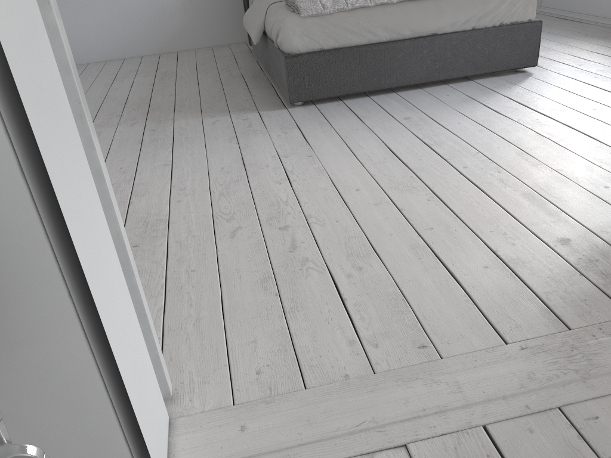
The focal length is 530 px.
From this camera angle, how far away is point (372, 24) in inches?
122

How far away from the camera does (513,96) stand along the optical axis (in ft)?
10.0

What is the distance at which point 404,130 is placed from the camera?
2.73m

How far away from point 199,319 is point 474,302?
2.57 ft

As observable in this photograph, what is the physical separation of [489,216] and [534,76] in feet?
6.34

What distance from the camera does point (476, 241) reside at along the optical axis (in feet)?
5.74

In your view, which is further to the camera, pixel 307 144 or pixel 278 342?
pixel 307 144

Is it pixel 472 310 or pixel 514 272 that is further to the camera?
pixel 514 272

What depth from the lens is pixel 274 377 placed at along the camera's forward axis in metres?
1.30

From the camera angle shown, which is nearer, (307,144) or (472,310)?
(472,310)

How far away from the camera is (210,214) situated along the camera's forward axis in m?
2.10

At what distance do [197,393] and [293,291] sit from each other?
45 centimetres

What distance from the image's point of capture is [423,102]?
123 inches

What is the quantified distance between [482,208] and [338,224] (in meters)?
0.53

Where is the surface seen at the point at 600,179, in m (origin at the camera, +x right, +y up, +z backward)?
(1.14, 0.18, -2.05)

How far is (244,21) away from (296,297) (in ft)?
10.1

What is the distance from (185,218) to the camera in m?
2.09

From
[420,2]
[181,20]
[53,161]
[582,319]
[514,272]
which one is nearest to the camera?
[53,161]

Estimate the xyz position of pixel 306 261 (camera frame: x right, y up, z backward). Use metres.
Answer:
(0.00, -0.11, -1.74)

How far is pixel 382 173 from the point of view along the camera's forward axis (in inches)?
90.5

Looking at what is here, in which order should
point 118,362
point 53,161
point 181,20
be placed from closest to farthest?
point 53,161 < point 118,362 < point 181,20

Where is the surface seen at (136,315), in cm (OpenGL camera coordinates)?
(-34, -18, -107)

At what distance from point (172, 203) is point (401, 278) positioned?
1081 mm
